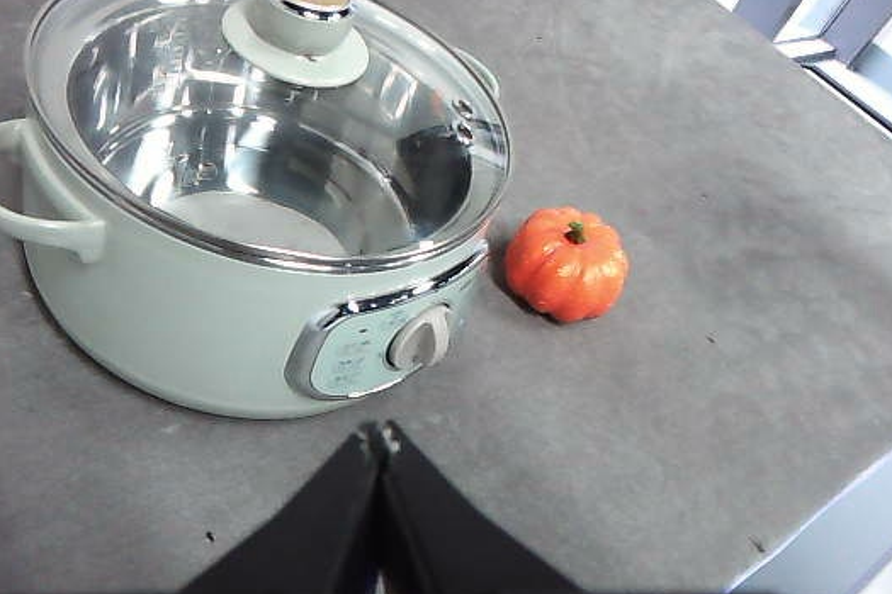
- Of the two upright gridlines in a rule-of-thirds overlay, which one, right or left, is more distant from the pot at (265, 163)?
= right
- To start with the rightmost of the two items in the image, which should the arm pick up, the pumpkin or the lid?
= the pumpkin
- If you numbered the lid and the pumpkin from right to left, which would get number 1: the lid or the pumpkin?
= the pumpkin
